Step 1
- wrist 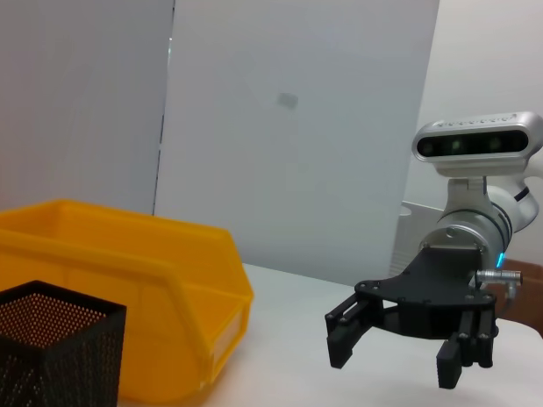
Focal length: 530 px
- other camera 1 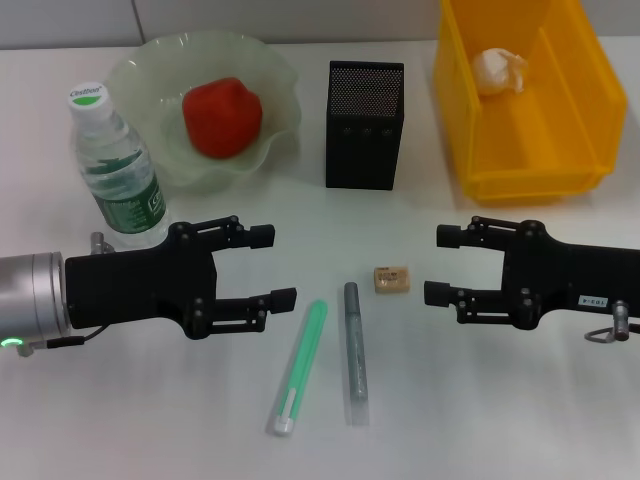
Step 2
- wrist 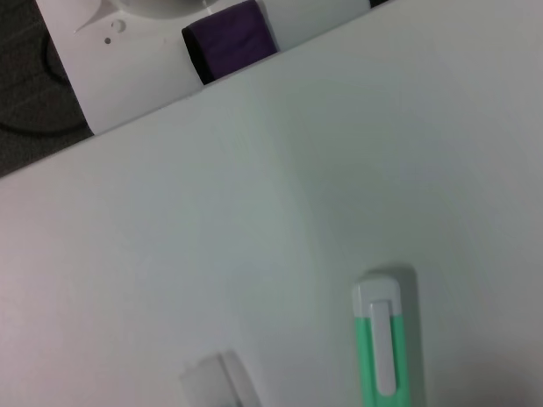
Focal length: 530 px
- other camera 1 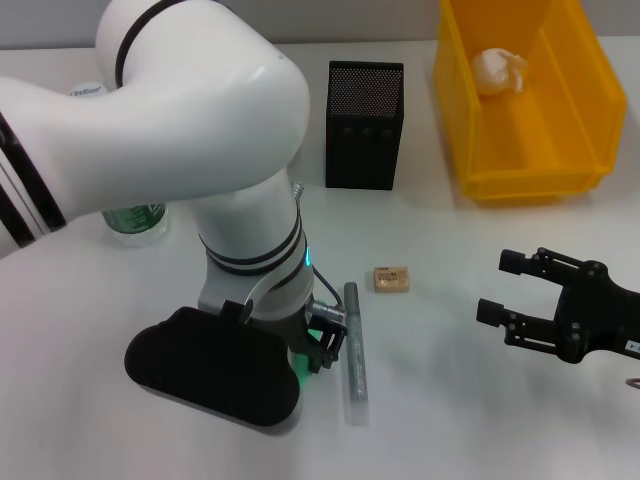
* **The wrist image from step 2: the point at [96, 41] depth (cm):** 75.7
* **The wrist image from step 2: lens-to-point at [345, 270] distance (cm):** 19.3
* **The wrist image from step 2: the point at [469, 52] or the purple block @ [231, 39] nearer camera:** point at [469, 52]
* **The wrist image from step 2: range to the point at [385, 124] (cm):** 19.0
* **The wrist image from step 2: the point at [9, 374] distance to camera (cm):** 20.3
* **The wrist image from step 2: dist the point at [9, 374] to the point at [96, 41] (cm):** 64.4
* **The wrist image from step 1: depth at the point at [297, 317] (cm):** 64.6
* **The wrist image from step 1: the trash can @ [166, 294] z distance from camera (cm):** 39.2
